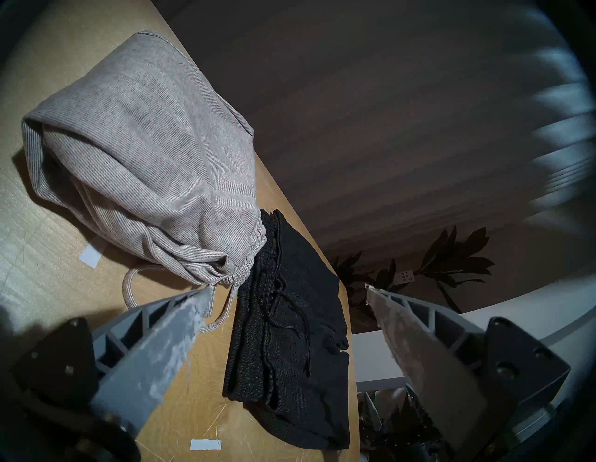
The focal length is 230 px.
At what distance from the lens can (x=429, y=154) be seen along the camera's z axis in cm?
102.1

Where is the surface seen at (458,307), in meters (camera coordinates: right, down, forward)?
(1.016, 0.475, 1.257)

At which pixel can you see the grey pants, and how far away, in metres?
(145, 154), 0.140 metres

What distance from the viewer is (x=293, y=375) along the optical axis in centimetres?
32.3

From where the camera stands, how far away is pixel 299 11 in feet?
2.108

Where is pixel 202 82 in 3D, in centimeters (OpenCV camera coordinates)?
(-11.0, -18.0, 25.5)

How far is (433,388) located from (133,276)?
0.724ft

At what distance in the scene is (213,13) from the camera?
633mm

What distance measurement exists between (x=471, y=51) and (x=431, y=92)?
0.796ft

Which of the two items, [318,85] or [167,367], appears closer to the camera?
[167,367]

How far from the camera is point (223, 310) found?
0.275 m

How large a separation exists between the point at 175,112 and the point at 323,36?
802 millimetres

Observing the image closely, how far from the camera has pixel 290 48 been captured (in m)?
0.735

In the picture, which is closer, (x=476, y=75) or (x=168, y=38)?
(x=168, y=38)

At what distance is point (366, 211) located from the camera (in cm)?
129.6

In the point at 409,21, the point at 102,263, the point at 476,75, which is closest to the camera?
the point at 102,263

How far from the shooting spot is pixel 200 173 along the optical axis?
0.706ft

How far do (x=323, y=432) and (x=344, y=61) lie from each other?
1.071 m
